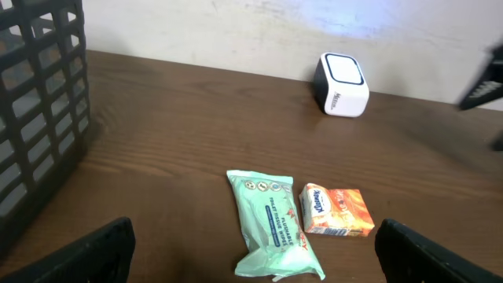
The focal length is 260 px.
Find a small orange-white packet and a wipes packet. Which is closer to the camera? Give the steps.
Small orange-white packet: pixel (335, 215), depth ≈ 27.6 cm
Wipes packet: pixel (281, 256), depth ≈ 23.0 cm
Compare the depths: 23.0 < 27.6
Closer to the camera: wipes packet
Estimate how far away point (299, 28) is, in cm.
54.9
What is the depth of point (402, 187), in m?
0.38
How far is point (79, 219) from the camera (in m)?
0.25
